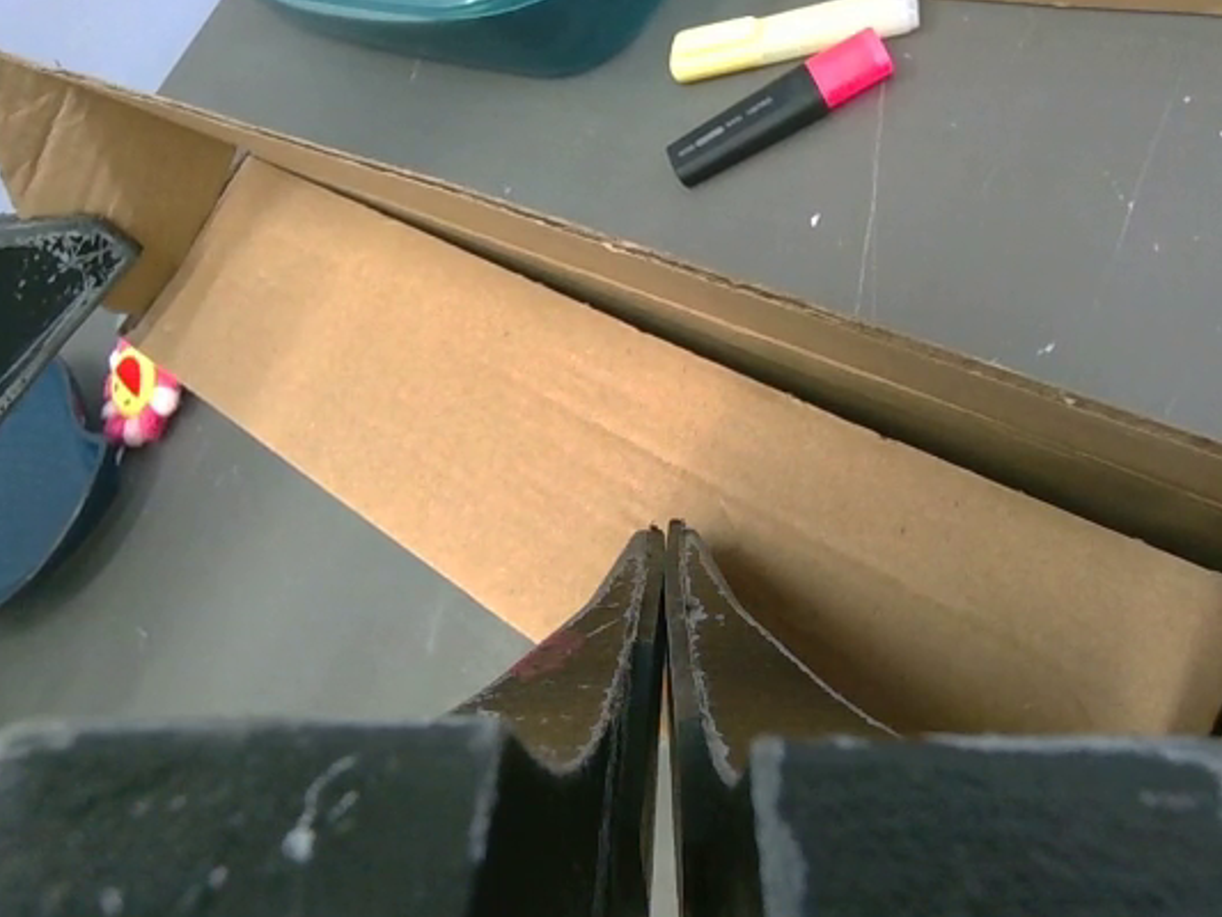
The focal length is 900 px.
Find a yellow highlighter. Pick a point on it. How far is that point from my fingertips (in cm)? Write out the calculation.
Where the fingertips would meet: pixel (667, 549), depth ≈ 14.9 cm
Yellow highlighter: pixel (727, 46), depth ≈ 41.9 cm
Ahead = object depth − fingertip depth = 41.9 − 14.9 = 27.0 cm
Right of the fingertips ≈ 2.1 cm
Down from the fingertips ≈ -19.8 cm
Total distance = √(ahead² + right² + down²) = √(27.0² + 2.1² + (-19.8)²) = 33.5 cm
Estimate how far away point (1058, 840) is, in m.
0.031
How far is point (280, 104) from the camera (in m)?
0.564
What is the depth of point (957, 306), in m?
0.345
